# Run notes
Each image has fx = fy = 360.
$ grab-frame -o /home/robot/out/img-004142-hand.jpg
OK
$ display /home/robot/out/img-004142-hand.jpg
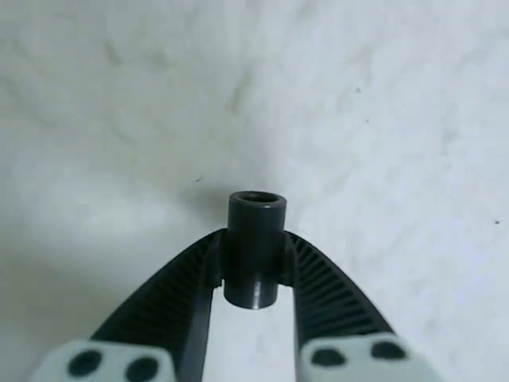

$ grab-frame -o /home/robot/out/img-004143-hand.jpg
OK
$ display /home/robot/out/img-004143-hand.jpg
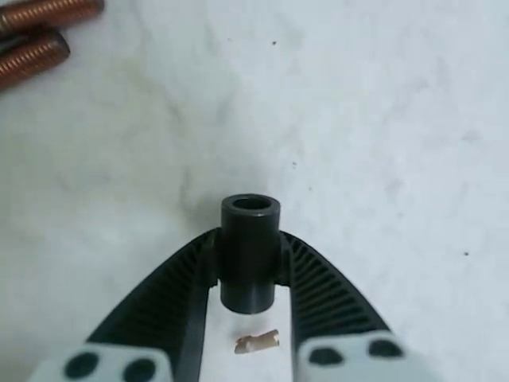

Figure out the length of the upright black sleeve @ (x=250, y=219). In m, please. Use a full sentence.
The object referred to as the upright black sleeve @ (x=250, y=219) is roughly 0.041 m long.
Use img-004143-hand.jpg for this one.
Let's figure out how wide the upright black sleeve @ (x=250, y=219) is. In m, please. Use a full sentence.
The upright black sleeve @ (x=250, y=219) measures 0.021 m across.
